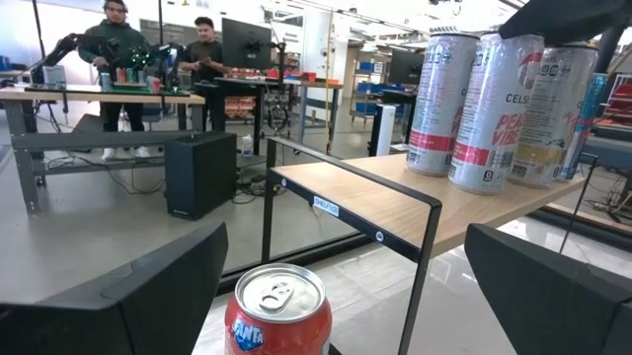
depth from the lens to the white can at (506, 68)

30.4 cm

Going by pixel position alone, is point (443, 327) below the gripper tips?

Yes

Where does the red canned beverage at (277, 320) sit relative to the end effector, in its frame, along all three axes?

Left by 3.2 cm, down by 7.3 cm and forward by 3.7 cm

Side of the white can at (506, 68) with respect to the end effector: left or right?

Right

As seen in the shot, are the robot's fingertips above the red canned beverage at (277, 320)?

Yes

